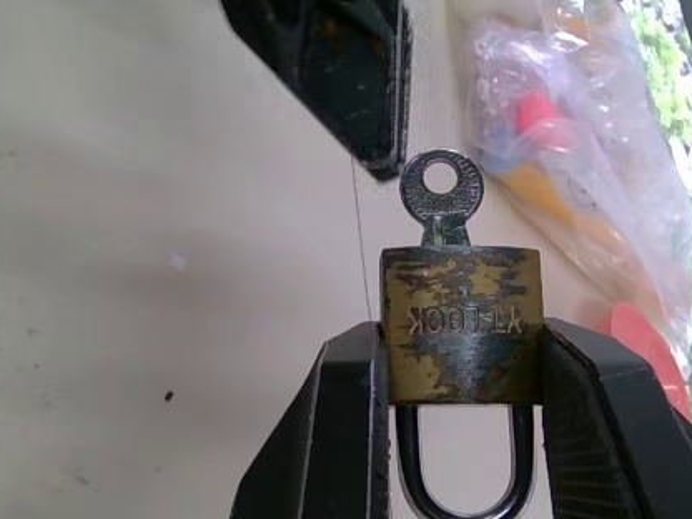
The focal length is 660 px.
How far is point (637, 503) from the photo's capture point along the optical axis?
0.059 meters

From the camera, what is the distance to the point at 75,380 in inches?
7.42

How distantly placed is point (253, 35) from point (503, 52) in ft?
1.352

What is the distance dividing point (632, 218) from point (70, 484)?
42.8cm

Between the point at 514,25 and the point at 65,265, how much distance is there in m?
0.398

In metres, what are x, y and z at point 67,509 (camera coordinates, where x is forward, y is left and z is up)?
(0.172, 0.075, -0.067)

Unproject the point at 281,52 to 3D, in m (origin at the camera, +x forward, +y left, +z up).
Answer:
(0.098, 0.009, 0.030)

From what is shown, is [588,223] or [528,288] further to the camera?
[588,223]

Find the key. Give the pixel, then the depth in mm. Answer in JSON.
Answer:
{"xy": [443, 195], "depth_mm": 110}

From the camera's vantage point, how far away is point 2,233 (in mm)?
189

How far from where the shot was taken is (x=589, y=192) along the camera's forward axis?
0.458 m

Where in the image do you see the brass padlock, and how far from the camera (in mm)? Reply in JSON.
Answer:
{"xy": [459, 331], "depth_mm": 95}

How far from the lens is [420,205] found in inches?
4.31

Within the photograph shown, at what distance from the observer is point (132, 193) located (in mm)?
228

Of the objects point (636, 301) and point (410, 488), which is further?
point (636, 301)

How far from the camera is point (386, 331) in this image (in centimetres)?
9.8

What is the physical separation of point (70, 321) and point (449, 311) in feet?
0.454

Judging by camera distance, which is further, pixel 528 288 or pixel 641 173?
pixel 641 173

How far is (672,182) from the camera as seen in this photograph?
1.724ft
